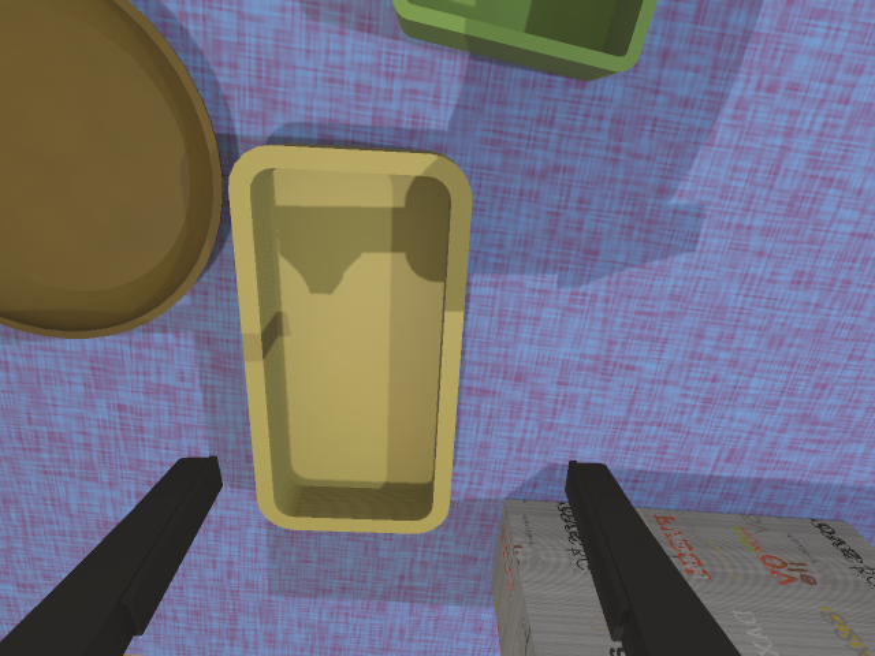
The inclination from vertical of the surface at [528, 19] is 90 degrees.
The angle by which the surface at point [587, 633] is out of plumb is 0 degrees.
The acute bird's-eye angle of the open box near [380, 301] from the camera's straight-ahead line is 5 degrees.
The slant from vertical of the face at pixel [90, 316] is 50 degrees.
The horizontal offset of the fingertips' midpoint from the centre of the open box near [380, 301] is 23 mm.
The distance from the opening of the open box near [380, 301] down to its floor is 22 mm.
